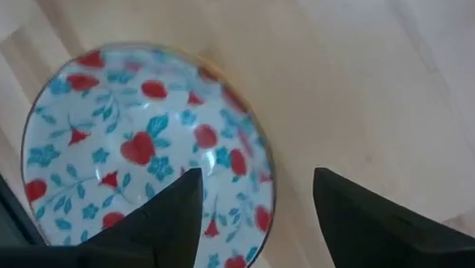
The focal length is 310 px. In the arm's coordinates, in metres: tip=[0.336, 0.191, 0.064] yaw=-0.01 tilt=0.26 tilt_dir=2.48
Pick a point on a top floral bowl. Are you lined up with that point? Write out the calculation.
Top floral bowl: pixel (139, 118)
Where the gripper would land: (264, 162)
Error right in the picture ≈ -0.073 m
Error up in the picture ≈ 0.009 m
Picture right, in the arm's axes = (cos(yaw), sin(yaw)) = (cos(-0.01), sin(-0.01)) = (1.000, -0.010)
Picture up, in the arm's axes = (-sin(yaw), cos(yaw)) = (0.010, 1.000)
Move = error right * picture right + error up * picture up = -0.073 * (1.000, -0.010) + 0.009 * (0.010, 1.000) = (-0.073, 0.010) m
Target = tip + move = (0.336, 0.191) + (-0.073, 0.010) = (0.263, 0.201) m
Distance to move = sqrt((-0.073)^2 + 0.010^2) = 0.074 m
Lined up (within 0.02 m)? 0.074 >= 0.02, so no
